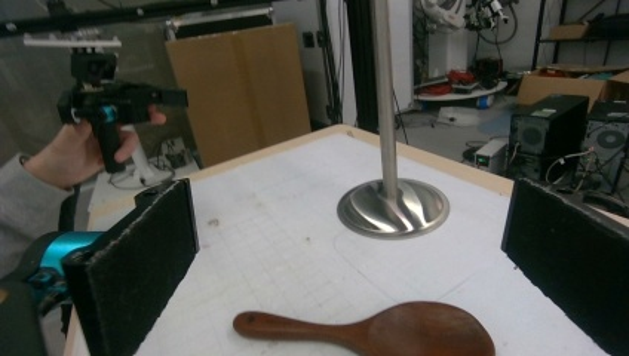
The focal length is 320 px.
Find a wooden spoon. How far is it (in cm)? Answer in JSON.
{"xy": [420, 328], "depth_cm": 25.3}
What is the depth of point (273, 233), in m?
0.427
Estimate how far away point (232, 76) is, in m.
1.849
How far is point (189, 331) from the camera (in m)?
0.304
